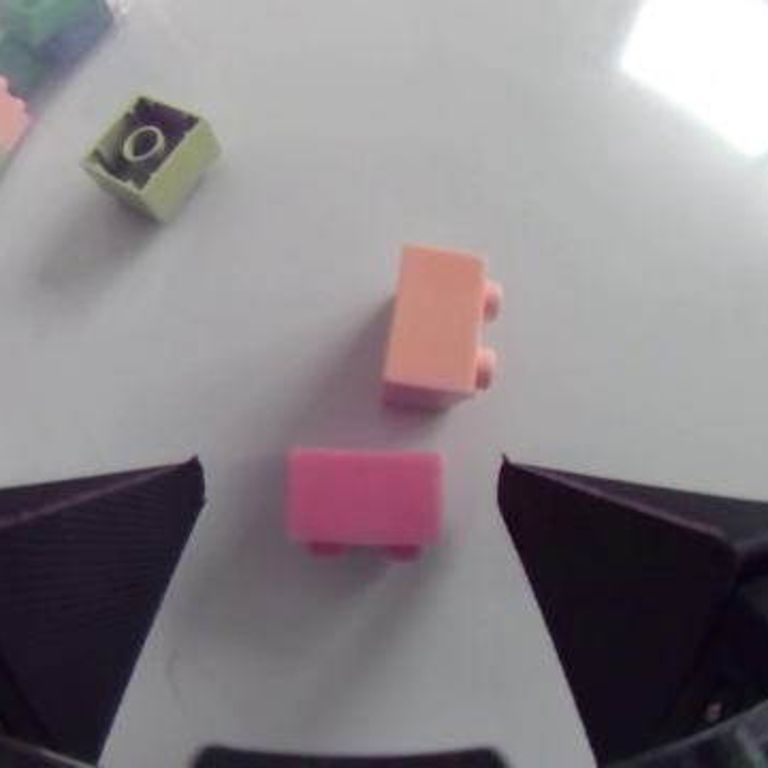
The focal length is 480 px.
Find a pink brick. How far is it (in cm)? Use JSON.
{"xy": [365, 502], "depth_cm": 9.3}
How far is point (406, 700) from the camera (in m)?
0.109
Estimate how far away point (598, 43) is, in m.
0.158
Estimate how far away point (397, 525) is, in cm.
9.2
